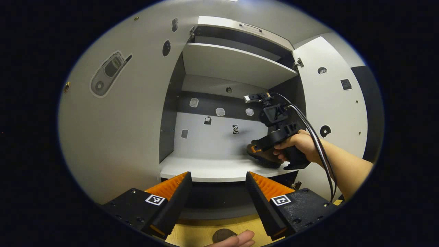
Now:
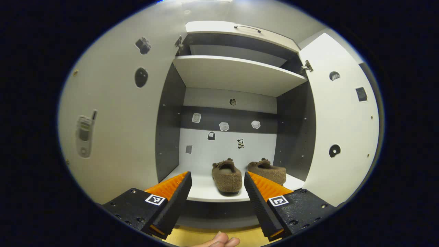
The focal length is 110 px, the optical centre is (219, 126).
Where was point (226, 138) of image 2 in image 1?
[222, 123]
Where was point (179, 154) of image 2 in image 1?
[174, 139]
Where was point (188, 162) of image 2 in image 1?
[183, 147]
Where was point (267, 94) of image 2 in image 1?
[260, 85]
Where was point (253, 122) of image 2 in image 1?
[247, 110]
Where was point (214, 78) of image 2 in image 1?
[215, 67]
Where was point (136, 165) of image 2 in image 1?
[145, 131]
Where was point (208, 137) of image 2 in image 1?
[205, 121]
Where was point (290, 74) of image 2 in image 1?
[284, 68]
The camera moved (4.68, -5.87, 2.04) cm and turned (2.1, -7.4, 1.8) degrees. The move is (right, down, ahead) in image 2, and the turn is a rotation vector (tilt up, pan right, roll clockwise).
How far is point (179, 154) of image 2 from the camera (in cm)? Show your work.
Match in image 1: (174, 139)
Lens distortion: too large to triangulate
Depth ≈ 47.7 cm
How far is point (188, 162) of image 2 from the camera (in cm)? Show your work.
Match in image 1: (183, 147)
Lens distortion: too large to triangulate
Depth ≈ 47.7 cm
